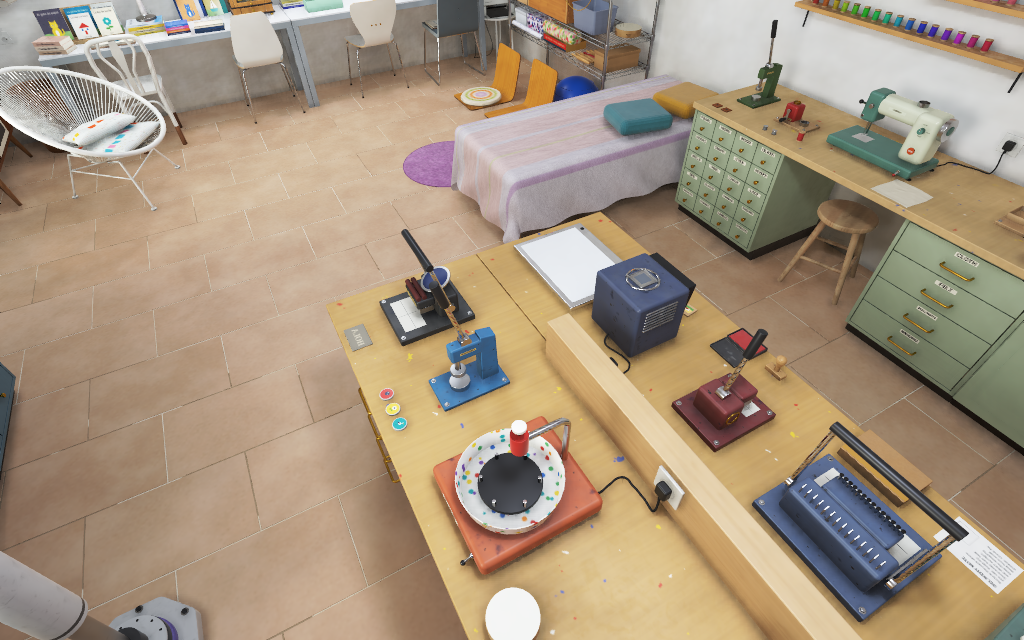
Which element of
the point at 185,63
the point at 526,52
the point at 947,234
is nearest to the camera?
the point at 947,234

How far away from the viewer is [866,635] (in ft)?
3.722

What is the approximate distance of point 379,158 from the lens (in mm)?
4237

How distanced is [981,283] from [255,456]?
312.6 centimetres

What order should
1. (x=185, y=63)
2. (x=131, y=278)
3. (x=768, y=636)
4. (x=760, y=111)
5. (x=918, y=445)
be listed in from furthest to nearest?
1. (x=185, y=63)
2. (x=131, y=278)
3. (x=760, y=111)
4. (x=918, y=445)
5. (x=768, y=636)

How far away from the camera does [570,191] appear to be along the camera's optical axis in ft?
10.518

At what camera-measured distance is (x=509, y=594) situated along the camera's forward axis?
3.841 feet

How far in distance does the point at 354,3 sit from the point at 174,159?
1.977 metres

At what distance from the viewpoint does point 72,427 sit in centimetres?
245.8

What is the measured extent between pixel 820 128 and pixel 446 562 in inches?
112.92

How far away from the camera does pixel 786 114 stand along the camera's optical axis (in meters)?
2.832

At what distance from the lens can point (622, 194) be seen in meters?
3.450

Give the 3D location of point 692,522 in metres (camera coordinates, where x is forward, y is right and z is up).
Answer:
(1.243, 0.424, -0.475)

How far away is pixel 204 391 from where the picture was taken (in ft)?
8.512

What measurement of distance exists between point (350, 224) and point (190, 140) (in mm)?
2090

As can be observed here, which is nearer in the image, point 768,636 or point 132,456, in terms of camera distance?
point 768,636

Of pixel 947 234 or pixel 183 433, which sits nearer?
pixel 947 234

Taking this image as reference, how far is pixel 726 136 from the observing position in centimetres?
301.0

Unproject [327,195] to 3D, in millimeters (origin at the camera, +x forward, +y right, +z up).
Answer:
(3855, -1344, 907)

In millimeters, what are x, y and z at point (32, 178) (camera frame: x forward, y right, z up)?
(4103, -3717, 1097)

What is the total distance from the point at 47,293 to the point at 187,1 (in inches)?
109.95

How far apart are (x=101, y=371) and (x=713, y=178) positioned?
3.532 metres
